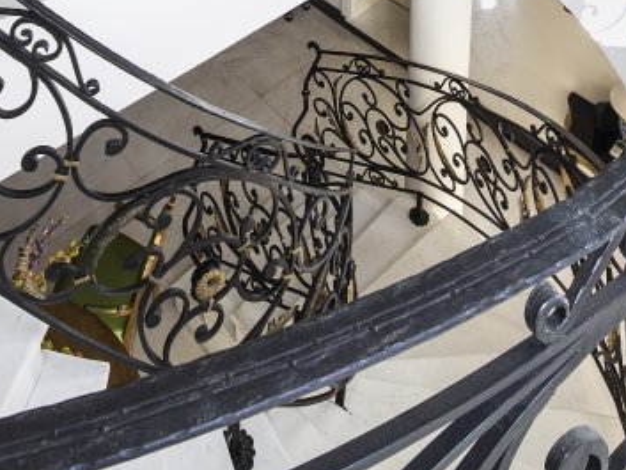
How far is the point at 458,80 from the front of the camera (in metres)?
7.05

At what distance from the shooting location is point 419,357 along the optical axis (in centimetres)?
622

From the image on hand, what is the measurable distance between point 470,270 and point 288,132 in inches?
364

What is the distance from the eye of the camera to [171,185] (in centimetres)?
324

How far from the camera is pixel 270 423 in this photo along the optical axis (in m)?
4.06

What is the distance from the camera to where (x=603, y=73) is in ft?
37.0

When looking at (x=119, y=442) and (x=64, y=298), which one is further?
(x=64, y=298)

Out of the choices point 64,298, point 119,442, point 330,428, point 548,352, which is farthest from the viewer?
point 330,428

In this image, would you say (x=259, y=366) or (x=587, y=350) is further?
(x=587, y=350)

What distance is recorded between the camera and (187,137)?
10137mm

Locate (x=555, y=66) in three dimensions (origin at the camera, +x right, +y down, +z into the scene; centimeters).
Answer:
(274, -192, 1152)

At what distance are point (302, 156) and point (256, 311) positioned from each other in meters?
3.58

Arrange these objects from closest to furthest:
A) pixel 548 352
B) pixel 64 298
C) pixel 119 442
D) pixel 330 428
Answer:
pixel 119 442, pixel 548 352, pixel 64 298, pixel 330 428

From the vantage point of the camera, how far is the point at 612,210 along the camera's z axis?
1180 millimetres

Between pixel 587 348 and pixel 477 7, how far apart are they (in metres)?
11.1

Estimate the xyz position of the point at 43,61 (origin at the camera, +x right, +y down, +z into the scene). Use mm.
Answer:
(-796, -512, 2914)

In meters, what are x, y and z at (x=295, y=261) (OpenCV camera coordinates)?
(-0.07, 0.10, 3.80)

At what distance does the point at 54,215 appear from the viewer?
950 cm

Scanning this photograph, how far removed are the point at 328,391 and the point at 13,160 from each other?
63.5 inches

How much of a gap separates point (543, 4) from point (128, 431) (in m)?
11.3

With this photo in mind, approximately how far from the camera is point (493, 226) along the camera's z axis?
8349 mm

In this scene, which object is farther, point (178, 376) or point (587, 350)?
point (587, 350)

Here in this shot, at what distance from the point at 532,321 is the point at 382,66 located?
10.1 meters
